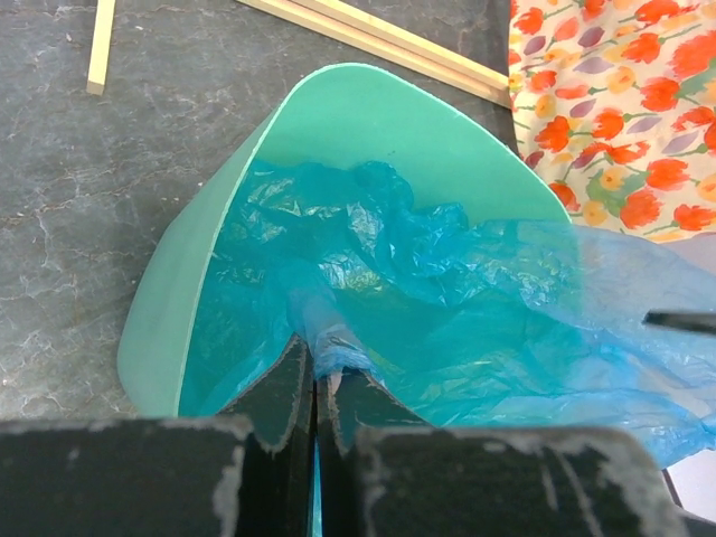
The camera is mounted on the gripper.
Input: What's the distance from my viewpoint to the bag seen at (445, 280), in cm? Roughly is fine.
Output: About 29 centimeters from the camera.
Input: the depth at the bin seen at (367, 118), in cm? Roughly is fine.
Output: The depth is 25 centimeters.
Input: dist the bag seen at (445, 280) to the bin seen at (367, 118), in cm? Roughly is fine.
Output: About 11 centimeters apart.
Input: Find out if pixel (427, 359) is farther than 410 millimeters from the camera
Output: No.
